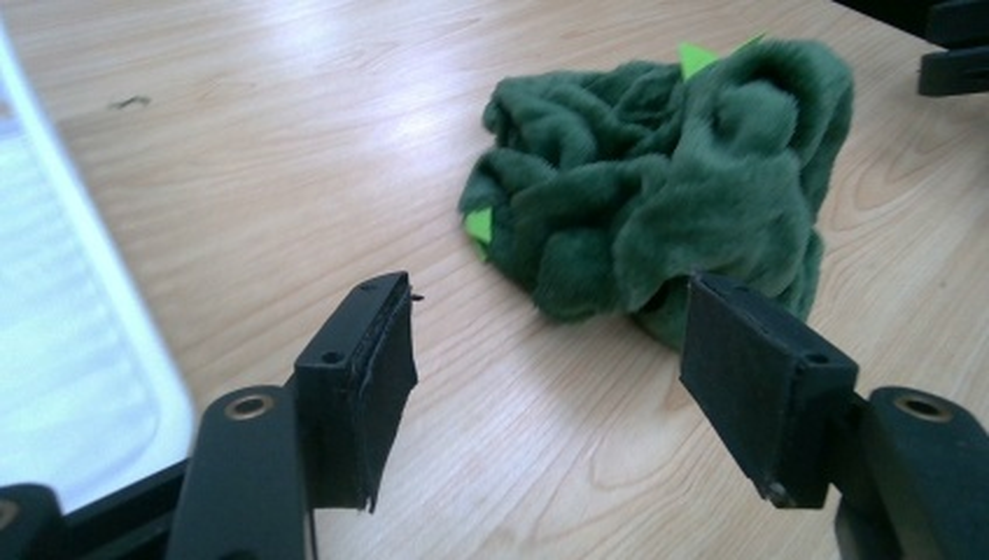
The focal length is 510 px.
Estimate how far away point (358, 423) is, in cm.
7.1
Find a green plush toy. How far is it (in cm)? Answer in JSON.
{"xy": [649, 176], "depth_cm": 17.4}
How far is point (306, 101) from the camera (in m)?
0.287
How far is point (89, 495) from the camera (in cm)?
15.0
